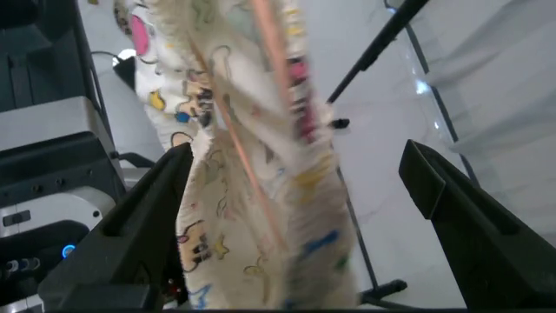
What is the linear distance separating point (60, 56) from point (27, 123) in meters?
0.10

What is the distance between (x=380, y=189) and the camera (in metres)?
1.26

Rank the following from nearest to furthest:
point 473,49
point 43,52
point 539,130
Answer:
1. point 43,52
2. point 539,130
3. point 473,49

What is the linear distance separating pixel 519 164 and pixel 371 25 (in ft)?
3.29

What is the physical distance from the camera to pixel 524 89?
1.15 m

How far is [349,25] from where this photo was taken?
60.48 inches

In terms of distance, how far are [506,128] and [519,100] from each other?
0.12 meters

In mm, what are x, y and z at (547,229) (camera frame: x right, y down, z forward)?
(1070, 290, 1093)

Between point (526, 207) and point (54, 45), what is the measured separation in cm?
164.6

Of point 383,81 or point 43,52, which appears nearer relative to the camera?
point 43,52

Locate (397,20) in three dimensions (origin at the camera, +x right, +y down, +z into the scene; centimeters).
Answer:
(29.7, -33.4, 68.4)

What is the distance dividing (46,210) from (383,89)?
1460 millimetres

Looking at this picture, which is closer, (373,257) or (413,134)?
(373,257)

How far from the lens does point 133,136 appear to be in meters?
1.06

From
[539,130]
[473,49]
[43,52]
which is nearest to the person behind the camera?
[43,52]

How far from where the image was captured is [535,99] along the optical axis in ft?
3.63

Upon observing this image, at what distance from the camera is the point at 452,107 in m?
1.45

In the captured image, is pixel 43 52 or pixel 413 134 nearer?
pixel 43 52

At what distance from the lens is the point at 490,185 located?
1.32 meters

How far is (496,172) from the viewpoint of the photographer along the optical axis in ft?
4.25

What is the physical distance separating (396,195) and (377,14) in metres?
1.05

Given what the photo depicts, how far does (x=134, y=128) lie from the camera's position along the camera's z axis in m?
1.08

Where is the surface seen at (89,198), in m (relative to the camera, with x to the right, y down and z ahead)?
(-0.221, 0.050, 0.331)
